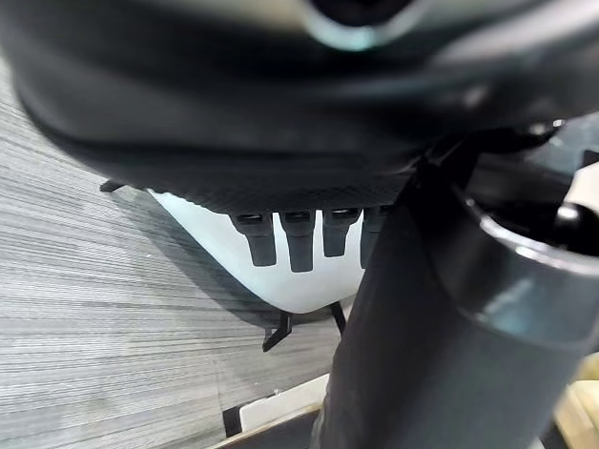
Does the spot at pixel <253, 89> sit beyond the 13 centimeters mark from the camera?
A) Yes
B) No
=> B
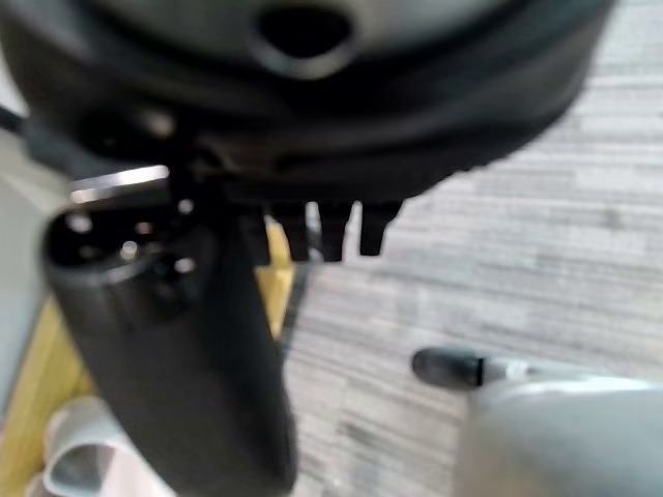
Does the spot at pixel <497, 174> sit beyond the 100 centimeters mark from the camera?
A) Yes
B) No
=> B
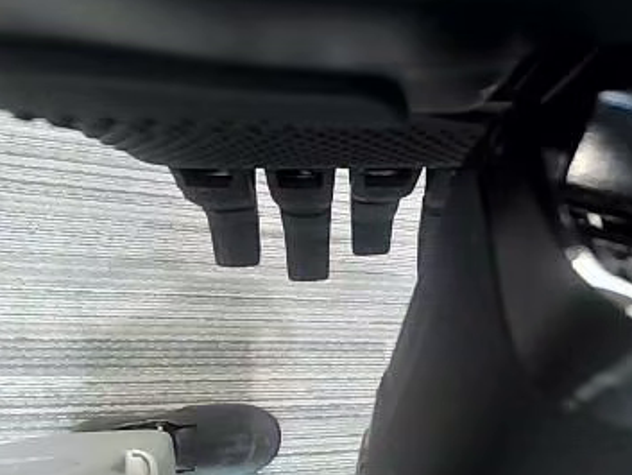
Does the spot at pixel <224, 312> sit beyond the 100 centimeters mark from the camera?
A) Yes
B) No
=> B
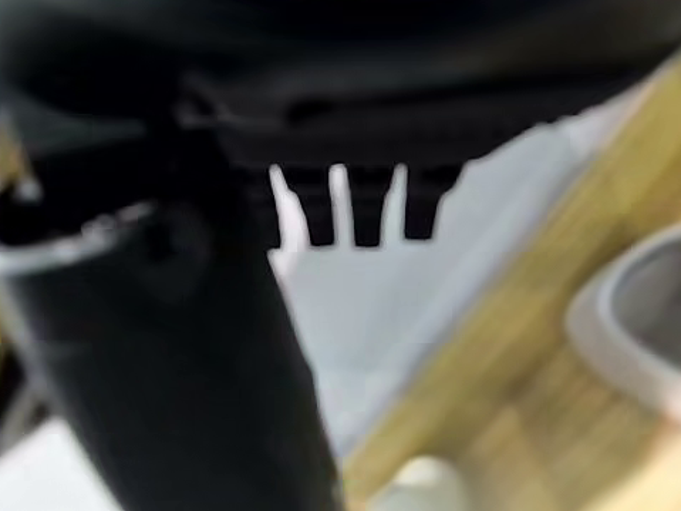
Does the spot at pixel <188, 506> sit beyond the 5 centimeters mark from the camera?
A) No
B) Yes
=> B
